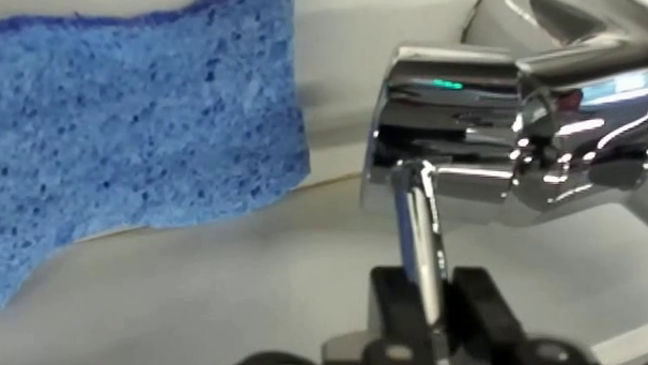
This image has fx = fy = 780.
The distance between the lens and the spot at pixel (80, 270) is 231 mm.
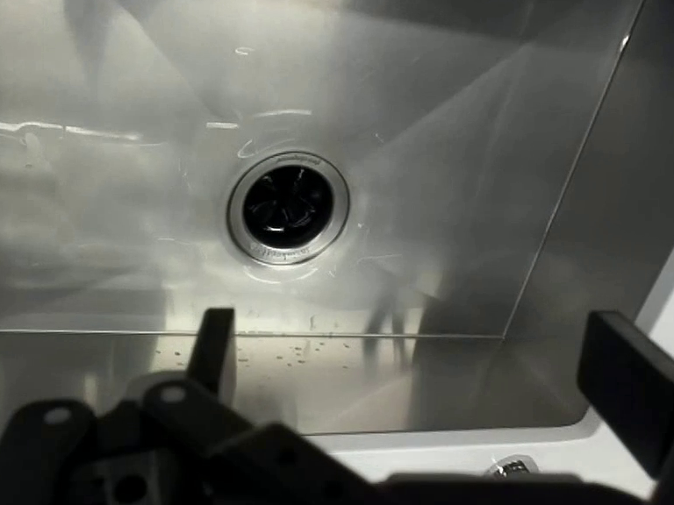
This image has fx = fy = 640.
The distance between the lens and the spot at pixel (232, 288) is 625 mm.
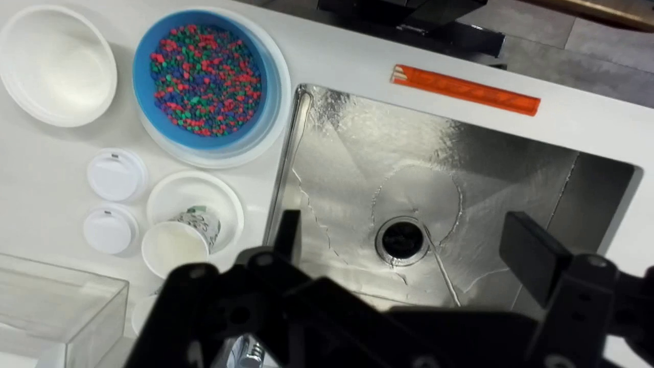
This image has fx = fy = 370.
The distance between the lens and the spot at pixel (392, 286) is 831 mm.
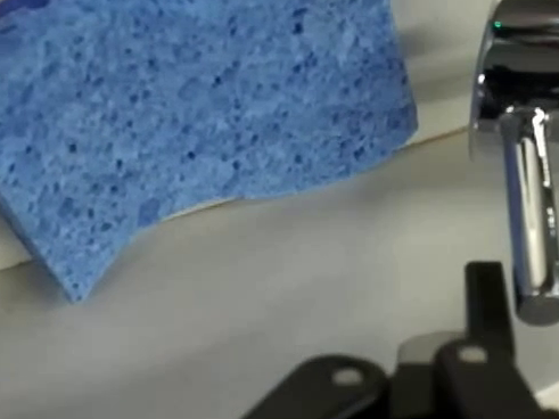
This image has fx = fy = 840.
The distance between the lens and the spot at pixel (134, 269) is 233 mm.
